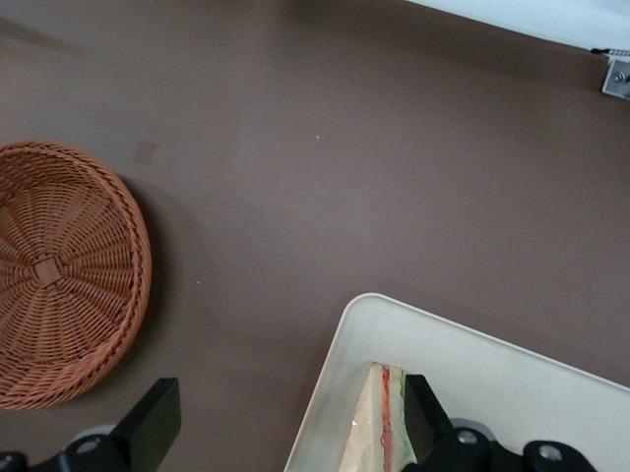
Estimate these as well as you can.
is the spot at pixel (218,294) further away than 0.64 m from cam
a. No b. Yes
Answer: a
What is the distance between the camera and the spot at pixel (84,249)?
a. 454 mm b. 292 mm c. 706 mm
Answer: a
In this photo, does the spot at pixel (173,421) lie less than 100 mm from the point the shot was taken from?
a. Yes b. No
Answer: b
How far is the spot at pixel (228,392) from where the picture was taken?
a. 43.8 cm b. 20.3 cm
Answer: a
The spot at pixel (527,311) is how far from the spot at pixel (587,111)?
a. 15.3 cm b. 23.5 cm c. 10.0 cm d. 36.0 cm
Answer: b
